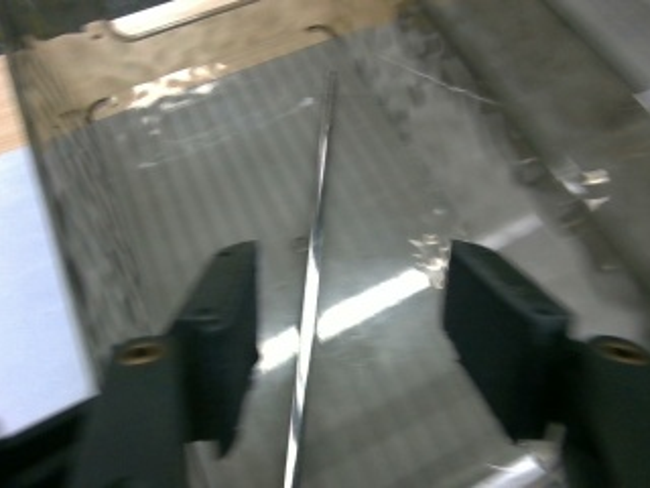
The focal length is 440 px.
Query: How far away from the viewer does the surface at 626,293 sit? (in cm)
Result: roughly 19.7 centimetres
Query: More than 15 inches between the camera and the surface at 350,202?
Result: no
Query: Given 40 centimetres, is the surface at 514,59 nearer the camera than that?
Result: yes
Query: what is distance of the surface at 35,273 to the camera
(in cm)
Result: roughly 20.1 centimetres
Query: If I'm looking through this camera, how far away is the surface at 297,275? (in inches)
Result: roughly 8.0 inches
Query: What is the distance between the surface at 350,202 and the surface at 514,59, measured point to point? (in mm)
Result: roughly 98 millimetres
